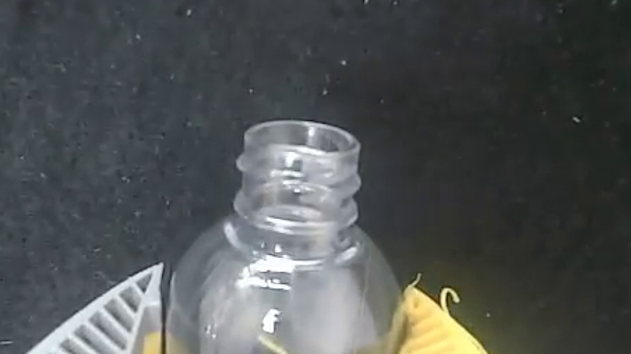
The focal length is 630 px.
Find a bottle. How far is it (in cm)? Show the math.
Location: (284, 324)
Opposite edges: (165, 328), (402, 331)
Span in the image = sqrt((402 - 165)^2 + (331 - 328)^2) = 237 px
True span ≈ 4.1 cm
Depth = focal length * true span / span in the image = 630 * 4.1 / 237 = 10.9 cm
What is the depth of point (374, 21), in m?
0.12
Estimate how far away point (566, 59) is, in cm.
12.7
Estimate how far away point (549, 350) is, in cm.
14.7
